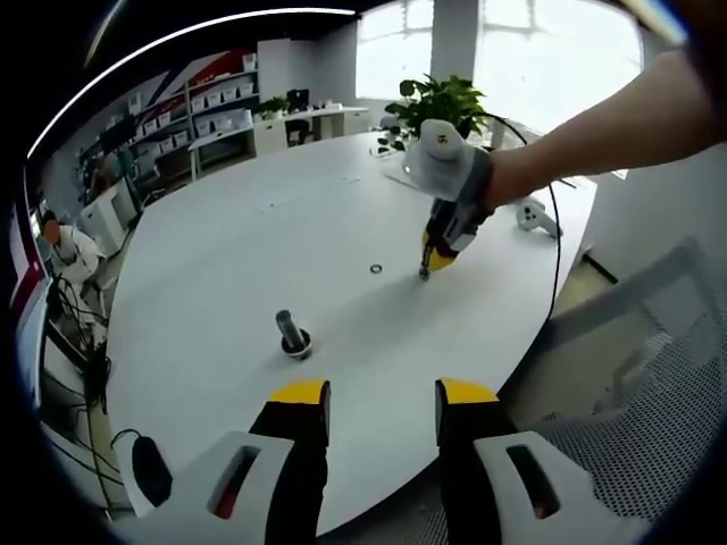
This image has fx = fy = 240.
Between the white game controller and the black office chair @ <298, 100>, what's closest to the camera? the white game controller
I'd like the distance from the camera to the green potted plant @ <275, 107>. around 2501 mm
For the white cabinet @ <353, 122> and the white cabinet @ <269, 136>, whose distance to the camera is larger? the white cabinet @ <353, 122>
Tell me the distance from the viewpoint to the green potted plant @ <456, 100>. around 700 mm
